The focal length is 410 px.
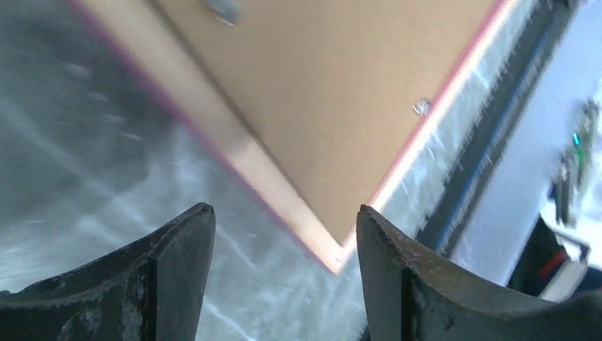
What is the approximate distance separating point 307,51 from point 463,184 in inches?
11.44

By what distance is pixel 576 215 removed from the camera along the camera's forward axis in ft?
3.453

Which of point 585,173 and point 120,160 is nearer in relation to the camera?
point 120,160

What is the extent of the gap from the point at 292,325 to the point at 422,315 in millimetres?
228

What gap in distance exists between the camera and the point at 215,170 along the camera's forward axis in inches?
7.40

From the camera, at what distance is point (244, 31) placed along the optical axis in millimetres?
174

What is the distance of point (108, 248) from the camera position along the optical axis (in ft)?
0.530

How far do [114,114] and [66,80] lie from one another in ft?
0.065

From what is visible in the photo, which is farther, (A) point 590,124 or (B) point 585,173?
(B) point 585,173

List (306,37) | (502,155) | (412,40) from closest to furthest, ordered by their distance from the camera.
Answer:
(306,37) < (412,40) < (502,155)

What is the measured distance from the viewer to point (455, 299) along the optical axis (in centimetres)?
6.7

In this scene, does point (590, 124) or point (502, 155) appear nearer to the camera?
point (502, 155)

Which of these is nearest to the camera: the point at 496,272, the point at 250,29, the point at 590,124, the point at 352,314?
the point at 250,29

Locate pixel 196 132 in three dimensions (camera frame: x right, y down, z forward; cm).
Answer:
(-4.5, -1.6, 17.4)

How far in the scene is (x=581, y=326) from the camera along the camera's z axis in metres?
0.036

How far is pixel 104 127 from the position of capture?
5.71 inches

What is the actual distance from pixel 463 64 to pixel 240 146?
221 millimetres

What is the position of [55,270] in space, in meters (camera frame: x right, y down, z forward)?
(-0.090, 0.037, 0.149)

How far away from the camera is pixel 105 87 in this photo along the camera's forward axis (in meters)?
0.140

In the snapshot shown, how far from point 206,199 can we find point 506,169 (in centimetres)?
46.0

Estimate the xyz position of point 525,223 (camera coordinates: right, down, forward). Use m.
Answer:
(0.420, 0.099, 0.759)

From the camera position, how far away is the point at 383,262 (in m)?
0.101

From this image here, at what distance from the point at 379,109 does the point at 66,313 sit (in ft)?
0.766
